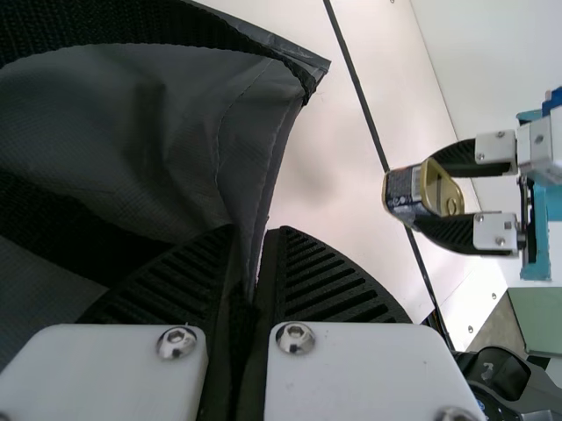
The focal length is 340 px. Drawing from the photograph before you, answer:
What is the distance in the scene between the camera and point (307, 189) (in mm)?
453

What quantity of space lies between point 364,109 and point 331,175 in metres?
0.158

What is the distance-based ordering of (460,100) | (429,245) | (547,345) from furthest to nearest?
(547,345), (460,100), (429,245)

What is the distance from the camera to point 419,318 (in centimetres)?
54.9

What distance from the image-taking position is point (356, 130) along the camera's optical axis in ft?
1.774

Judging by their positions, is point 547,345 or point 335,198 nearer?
point 335,198

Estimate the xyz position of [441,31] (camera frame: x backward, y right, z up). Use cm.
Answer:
(-72.7, 34.3, 37.3)

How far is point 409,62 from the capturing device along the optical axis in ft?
2.270

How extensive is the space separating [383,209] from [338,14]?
337 mm

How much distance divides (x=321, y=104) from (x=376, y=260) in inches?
9.65

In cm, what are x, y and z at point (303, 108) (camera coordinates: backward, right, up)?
(-47.8, 3.1, 13.5)

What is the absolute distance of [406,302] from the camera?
0.537m

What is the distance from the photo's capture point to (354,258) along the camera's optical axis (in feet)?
1.586

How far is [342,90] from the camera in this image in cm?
53.8

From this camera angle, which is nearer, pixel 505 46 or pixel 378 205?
pixel 378 205

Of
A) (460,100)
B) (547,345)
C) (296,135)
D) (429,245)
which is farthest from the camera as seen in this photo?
(547,345)

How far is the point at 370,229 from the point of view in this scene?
0.515 m

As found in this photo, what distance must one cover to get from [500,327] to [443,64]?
7.609 feet

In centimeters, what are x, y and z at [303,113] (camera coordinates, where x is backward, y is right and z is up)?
(-47.6, 3.1, 12.7)

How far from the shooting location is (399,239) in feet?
1.820

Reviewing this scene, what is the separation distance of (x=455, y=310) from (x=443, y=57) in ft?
1.732

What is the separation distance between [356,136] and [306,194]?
0.508 ft

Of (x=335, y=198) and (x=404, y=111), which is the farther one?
(x=404, y=111)
